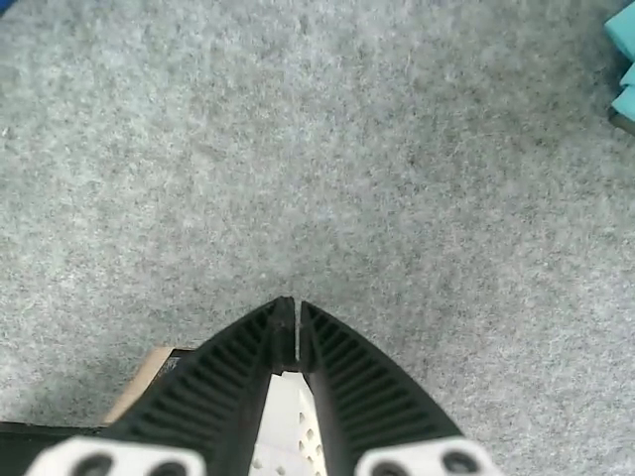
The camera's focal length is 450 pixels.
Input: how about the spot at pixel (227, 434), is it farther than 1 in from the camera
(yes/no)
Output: Yes.
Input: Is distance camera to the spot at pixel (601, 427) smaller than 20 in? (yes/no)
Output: Yes.
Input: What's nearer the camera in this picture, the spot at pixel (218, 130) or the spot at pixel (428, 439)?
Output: The spot at pixel (428, 439).
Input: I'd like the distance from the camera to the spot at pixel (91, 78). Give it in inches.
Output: 7.3 in.
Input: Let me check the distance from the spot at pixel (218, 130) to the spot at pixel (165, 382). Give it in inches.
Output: 5.1 in.
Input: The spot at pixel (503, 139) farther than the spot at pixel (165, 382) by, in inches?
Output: 4.3 in.
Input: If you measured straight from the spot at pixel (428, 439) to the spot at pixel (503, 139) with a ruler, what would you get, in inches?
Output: 6.1 in.
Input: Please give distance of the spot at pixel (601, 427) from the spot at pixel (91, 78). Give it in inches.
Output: 12.3 in.
